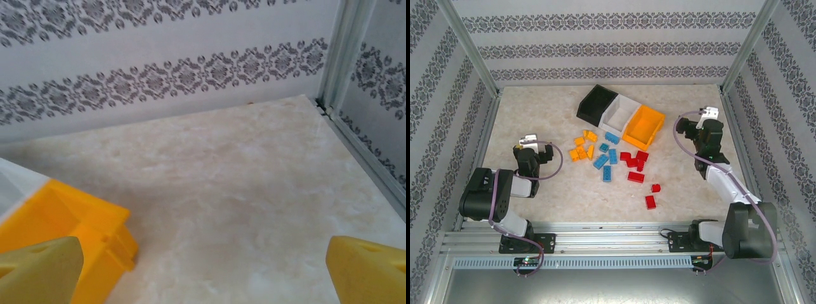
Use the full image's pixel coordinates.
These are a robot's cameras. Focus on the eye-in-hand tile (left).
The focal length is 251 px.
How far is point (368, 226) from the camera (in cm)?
29.4
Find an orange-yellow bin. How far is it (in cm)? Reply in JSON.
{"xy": [70, 215], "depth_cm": 31.5}
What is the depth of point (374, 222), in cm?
29.7
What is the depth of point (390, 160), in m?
0.374
